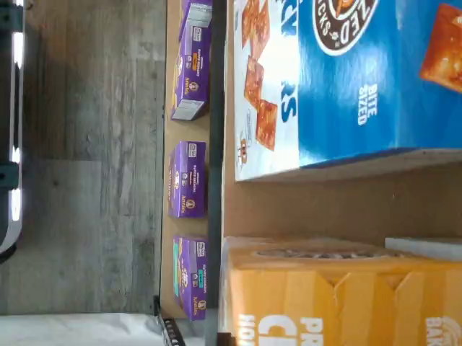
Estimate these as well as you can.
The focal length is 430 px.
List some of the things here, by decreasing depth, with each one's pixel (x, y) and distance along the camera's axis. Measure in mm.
- purple snack box: [190, 91], 793 mm
- purple snack box: [186, 186], 780 mm
- purple snack box: [190, 264], 777 mm
- blue pretzel box: [324, 89], 184 mm

